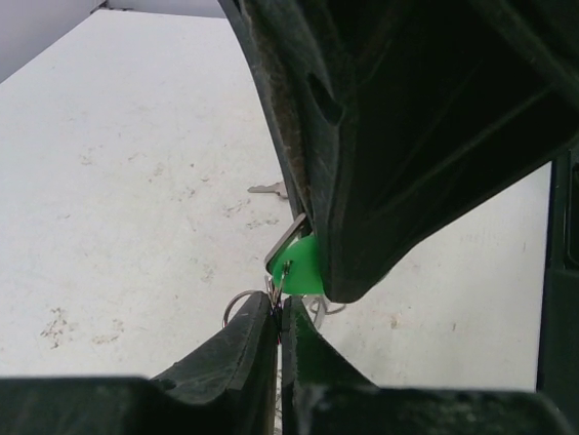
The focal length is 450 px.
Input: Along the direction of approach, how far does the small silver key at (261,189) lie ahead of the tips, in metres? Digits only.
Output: 0.233
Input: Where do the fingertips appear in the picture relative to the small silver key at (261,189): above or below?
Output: below
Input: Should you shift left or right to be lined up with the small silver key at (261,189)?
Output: left
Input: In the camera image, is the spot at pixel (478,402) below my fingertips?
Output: yes
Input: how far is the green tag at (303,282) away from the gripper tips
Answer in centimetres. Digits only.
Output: 2.5
